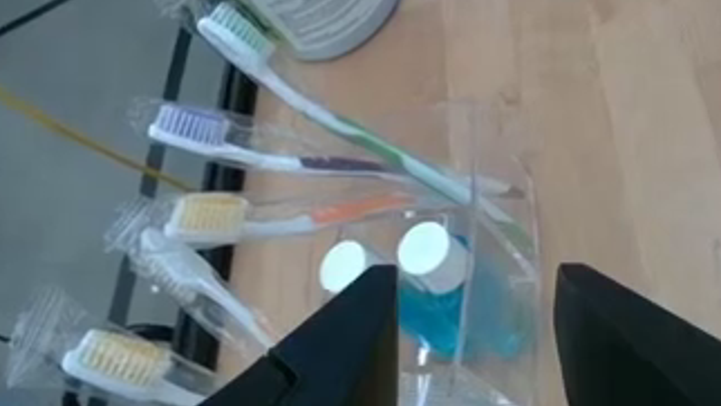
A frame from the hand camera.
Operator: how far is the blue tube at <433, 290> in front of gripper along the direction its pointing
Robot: Around 153 millimetres.
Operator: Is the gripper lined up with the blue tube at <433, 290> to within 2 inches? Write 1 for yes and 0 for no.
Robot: 0
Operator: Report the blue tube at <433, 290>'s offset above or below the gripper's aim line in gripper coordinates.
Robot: Down: 89 millimetres.
